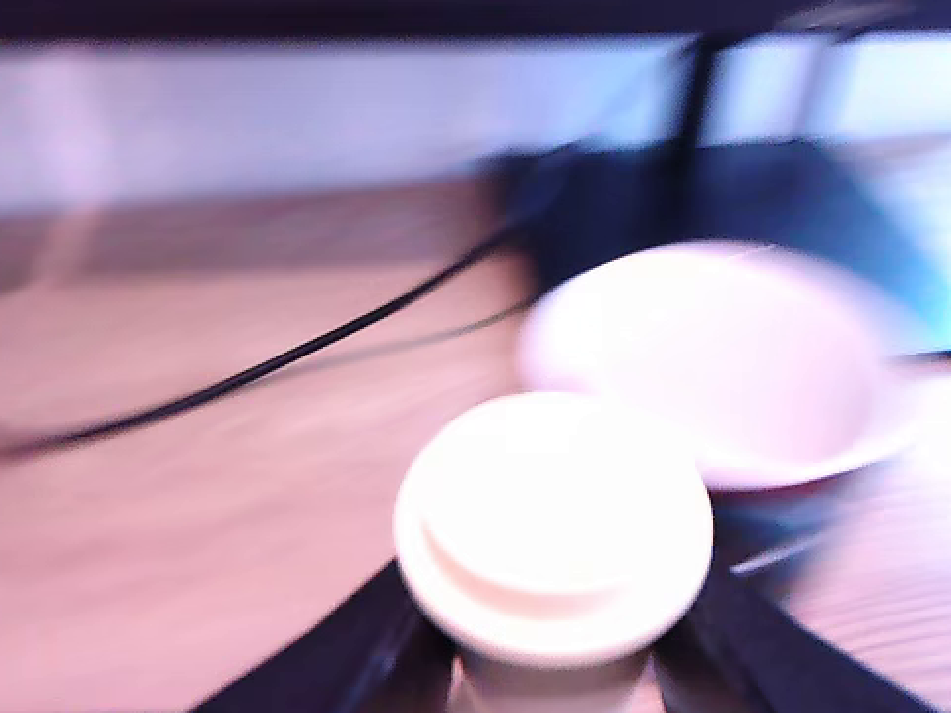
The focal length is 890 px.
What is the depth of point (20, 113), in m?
0.384
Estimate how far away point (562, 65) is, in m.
0.442
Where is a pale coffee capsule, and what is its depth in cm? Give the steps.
Location: (554, 528)
Edge pixels: (406, 477), (665, 630)
Apparent size = √((665 − 406)² + (630 − 477)²) = 301 px
Actual size ≈ 3.1 cm
Distance from the camera = focal length × actual size ÷ apparent size = 890 × 3.1 ÷ 301 = 9.2 cm
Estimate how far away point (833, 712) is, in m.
0.078
